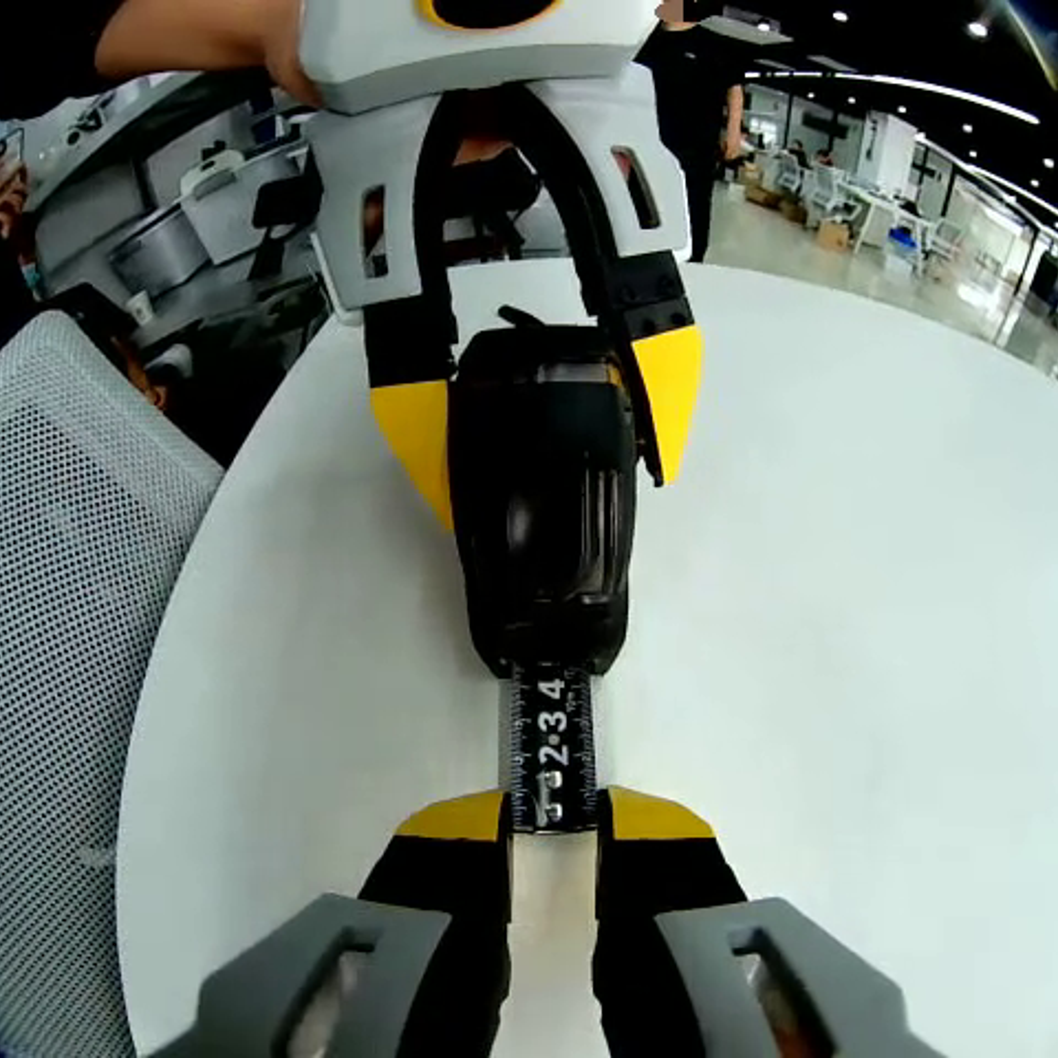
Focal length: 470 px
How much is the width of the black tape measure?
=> 2.3 centimetres
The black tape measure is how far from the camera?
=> 12.3 centimetres
